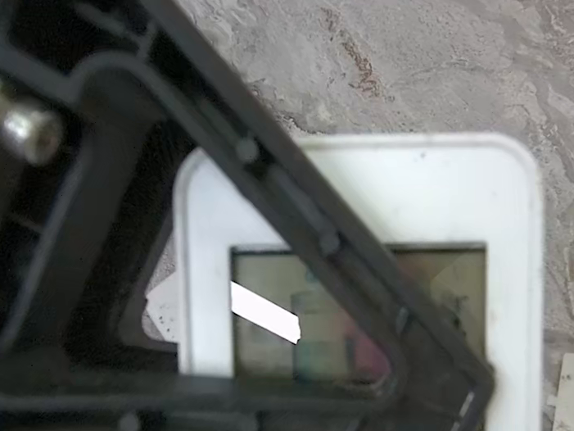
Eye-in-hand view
Q1. From the camera, how far is the spot at column 235, row 279?
A1. That's 3.3 inches.

Q2. farther from camera: the spot at column 303, row 6 or the spot at column 250, row 375?
A2. The spot at column 303, row 6 is farther.

Q3. camera to the spot at column 83, row 52 distance pls
A3. 2.9 inches, roughly.

Q4. From this vantage point, how far off is the spot at column 92, row 103?
A4. Somewhere near 2.8 inches.

Q5. How far does the camera sit from the spot at column 502, row 321?
A5. Roughly 3.0 inches.

Q6. Compute the depth of the spot at column 61, row 229 in camera coordinates.
A6. 2.9 inches, roughly.

Q7. The spot at column 502, row 321 is how far from the spot at column 303, row 6?
A7. My estimate is 18.2 inches.

